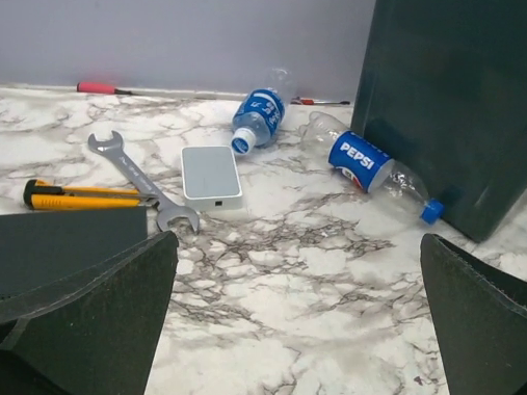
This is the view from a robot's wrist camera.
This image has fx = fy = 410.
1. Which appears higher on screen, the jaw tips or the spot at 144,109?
the spot at 144,109
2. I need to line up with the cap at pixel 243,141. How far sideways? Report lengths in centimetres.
left 9.3 centimeters
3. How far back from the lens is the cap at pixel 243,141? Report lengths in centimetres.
55.4 centimeters
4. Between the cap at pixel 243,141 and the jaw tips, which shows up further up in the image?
the cap at pixel 243,141
